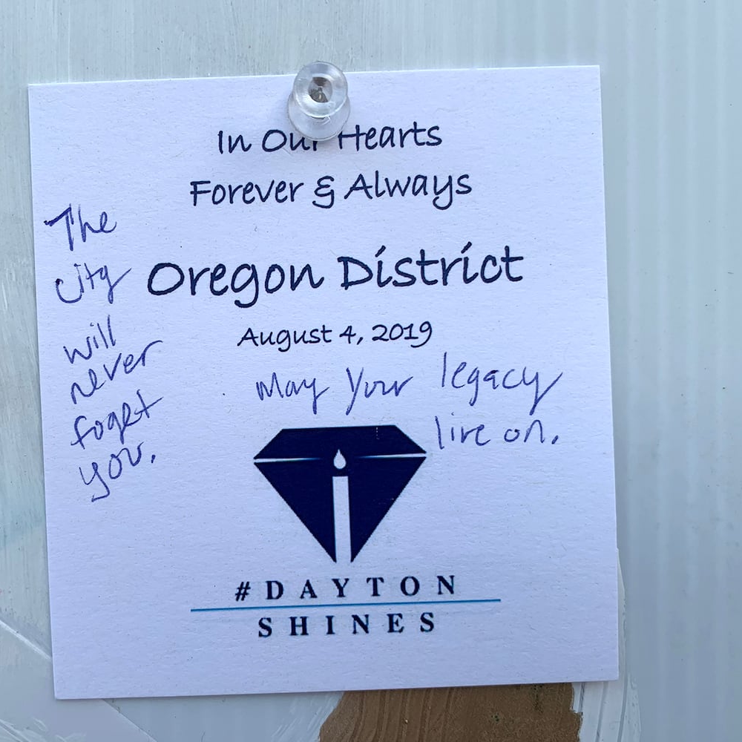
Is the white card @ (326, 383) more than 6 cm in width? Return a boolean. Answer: true
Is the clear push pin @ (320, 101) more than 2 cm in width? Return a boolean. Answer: false
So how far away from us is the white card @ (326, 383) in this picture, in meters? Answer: 0.135 m
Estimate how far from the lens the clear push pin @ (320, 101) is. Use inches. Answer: 5.2 in
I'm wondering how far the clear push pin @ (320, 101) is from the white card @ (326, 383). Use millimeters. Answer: 42 mm
